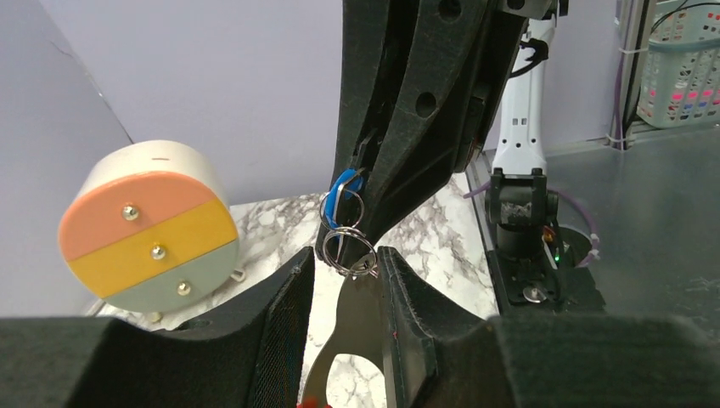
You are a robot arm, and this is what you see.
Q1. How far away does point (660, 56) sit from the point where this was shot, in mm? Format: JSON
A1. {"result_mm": 645}

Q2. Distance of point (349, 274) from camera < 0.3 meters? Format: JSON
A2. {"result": true}

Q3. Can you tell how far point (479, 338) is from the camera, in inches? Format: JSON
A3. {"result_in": 1.4}

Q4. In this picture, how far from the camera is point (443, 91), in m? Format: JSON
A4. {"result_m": 0.133}

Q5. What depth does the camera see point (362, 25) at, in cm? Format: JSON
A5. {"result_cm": 13.6}

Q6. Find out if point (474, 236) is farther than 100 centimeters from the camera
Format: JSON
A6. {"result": false}

